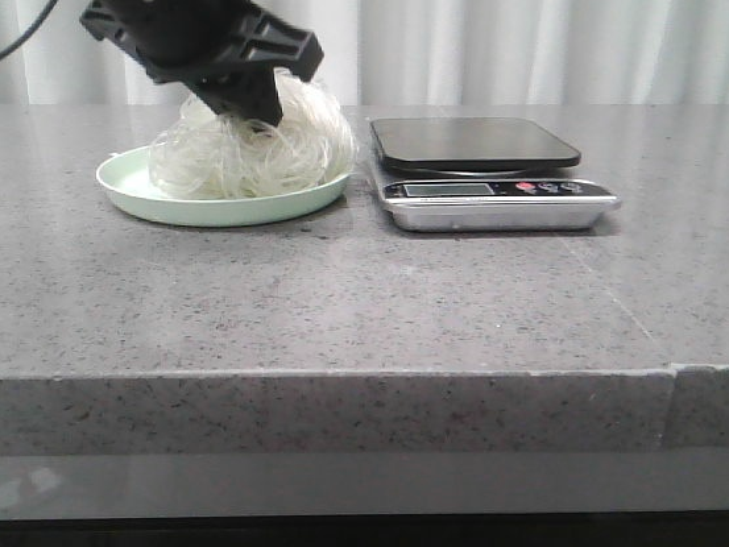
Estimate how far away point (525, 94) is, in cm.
87.4
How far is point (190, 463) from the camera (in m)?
0.297
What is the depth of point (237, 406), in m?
0.264
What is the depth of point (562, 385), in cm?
26.2
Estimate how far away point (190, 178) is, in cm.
43.4
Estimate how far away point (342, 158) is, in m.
0.457
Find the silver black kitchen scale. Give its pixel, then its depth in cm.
(479, 174), 43.3 cm
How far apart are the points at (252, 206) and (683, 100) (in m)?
0.762
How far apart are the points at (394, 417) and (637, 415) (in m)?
0.100
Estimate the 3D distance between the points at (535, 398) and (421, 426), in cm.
4.8
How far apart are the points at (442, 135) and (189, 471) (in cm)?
64.9
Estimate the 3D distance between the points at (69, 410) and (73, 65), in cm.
71.8
